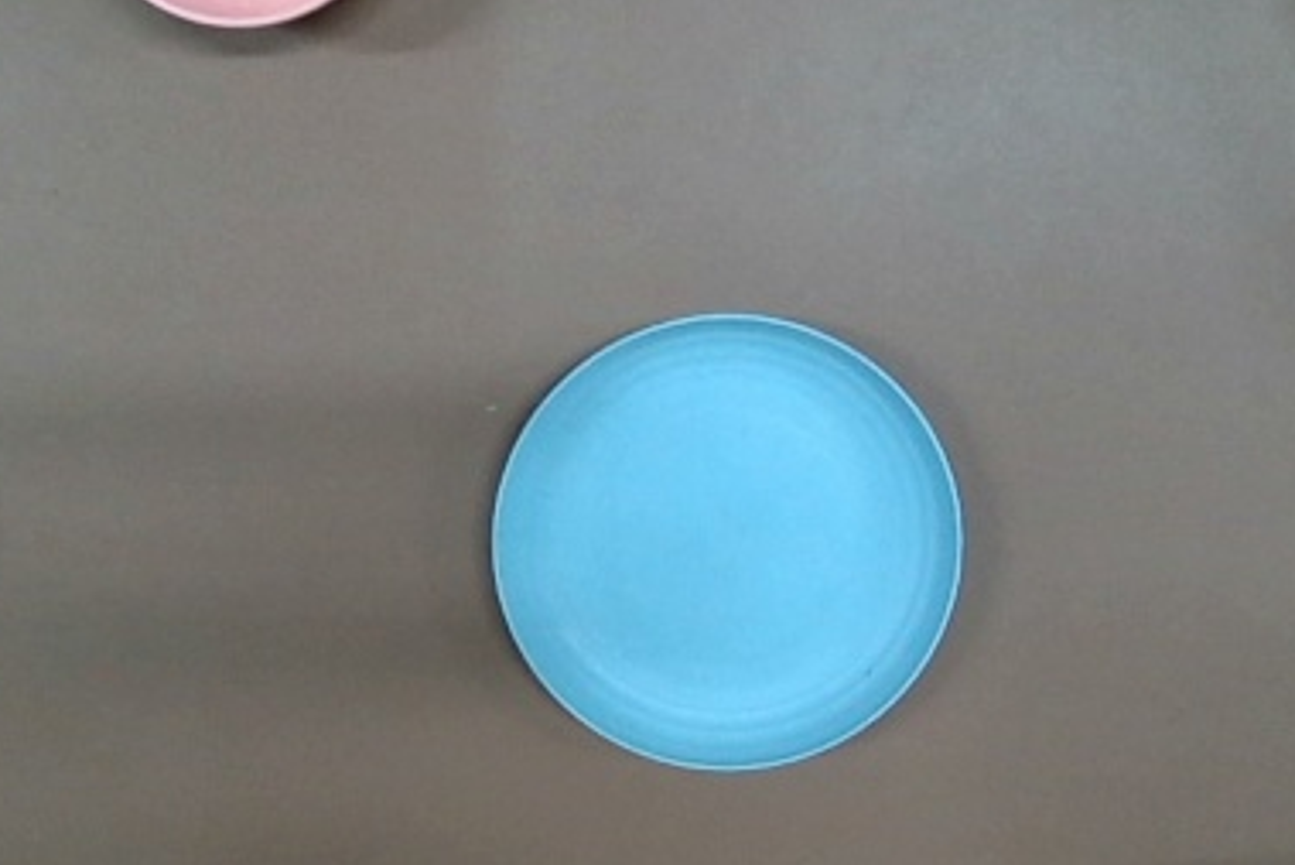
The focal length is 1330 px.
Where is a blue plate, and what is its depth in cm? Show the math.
Pixel: (732, 514)
Opposite edges: (565, 706), (891, 379)
Size in pixels = √((891 − 565)² + (706 − 379)²) = 462 px
True size ≈ 20.0 cm
Distance from the camera = focal length × true size / size in pixels = 1330 × 20.0 / 462 = 57.6 cm
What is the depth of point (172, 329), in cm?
56.9
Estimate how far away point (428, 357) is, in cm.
56.8
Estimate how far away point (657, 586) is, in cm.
58.2
